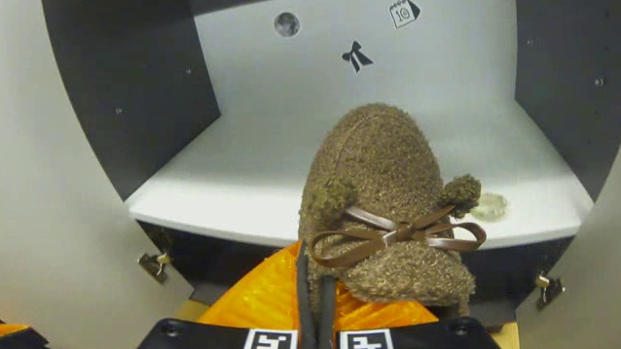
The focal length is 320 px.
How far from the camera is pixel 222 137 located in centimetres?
44.5

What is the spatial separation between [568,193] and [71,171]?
0.480 m

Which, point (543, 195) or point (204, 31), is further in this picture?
point (204, 31)

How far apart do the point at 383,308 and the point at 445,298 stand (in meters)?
0.026

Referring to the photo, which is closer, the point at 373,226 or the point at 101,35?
the point at 373,226

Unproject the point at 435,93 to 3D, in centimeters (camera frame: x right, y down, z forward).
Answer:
(18.6, -12.9, 41.7)

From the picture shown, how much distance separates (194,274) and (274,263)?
14.88 inches

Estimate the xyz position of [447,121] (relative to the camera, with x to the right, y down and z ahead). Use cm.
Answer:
(17.8, -7.3, 37.0)

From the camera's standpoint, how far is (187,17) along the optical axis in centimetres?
40.3

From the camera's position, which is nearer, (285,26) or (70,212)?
(70,212)

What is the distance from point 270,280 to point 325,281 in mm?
22

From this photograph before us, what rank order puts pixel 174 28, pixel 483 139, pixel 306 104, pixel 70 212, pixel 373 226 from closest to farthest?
pixel 373 226 → pixel 70 212 → pixel 483 139 → pixel 174 28 → pixel 306 104

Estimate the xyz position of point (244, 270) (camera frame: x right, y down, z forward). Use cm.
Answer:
(-10.3, 17.9, 46.8)

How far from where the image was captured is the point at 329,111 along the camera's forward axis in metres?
0.467

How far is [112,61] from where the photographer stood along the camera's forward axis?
28.9 centimetres

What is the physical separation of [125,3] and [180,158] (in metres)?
0.254

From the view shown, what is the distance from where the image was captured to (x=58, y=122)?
0.755 feet

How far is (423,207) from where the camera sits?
0.128 m

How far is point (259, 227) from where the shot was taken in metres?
0.272

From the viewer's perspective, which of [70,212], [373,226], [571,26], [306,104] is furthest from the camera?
[306,104]

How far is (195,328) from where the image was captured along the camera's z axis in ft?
0.244

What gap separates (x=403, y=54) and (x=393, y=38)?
1.20 inches

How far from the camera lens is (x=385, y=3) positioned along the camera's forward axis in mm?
349
